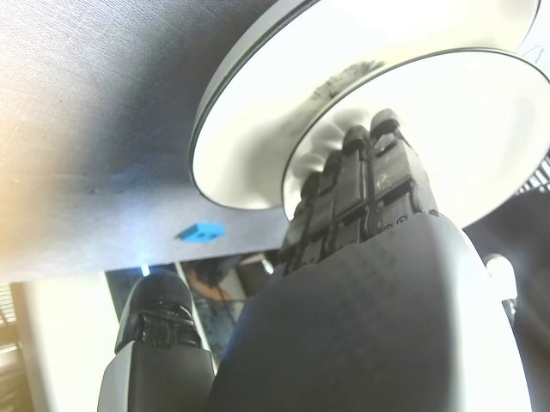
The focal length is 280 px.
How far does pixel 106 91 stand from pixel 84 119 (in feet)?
0.06

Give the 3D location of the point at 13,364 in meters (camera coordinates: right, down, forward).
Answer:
(-0.507, 0.263, 0.493)

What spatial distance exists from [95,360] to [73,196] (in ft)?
1.35

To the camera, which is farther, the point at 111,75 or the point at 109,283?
the point at 109,283

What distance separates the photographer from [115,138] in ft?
0.43

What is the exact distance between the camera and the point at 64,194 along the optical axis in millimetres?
151

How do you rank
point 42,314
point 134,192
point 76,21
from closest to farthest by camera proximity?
point 76,21
point 134,192
point 42,314

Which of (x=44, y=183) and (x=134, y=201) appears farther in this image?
(x=134, y=201)

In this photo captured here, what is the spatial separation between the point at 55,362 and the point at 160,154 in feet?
1.54

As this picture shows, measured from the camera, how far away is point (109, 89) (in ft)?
0.35

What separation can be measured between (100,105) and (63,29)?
0.03 metres

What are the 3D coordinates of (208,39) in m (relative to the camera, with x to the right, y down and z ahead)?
(-0.032, -0.067, 0.105)

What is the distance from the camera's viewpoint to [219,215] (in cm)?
27.5

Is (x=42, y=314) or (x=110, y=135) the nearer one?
(x=110, y=135)

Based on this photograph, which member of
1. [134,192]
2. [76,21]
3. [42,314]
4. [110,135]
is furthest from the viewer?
[42,314]

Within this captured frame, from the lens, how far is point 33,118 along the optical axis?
0.341 ft

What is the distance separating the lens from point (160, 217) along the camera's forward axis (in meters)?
0.23

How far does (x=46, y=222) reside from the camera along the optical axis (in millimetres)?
168

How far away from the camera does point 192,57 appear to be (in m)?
0.11

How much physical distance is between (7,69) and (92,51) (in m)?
0.03

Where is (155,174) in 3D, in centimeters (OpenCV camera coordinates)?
(-8.3, -2.7, 17.0)

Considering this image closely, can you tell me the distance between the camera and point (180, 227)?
0.860ft

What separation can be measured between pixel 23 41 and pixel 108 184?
91mm
